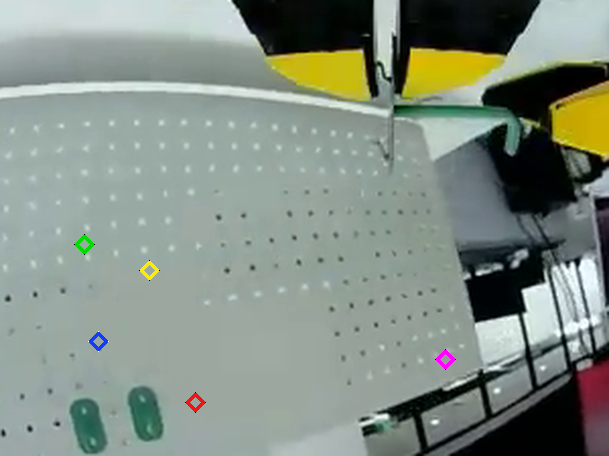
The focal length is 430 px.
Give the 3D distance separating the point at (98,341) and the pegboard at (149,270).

0.076 meters

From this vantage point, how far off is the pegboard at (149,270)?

0.360 meters

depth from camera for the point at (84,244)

0.339 meters

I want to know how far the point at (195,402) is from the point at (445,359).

0.306 meters

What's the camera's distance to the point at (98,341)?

0.319 meters

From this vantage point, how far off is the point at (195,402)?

0.338 meters

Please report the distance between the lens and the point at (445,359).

0.485 meters

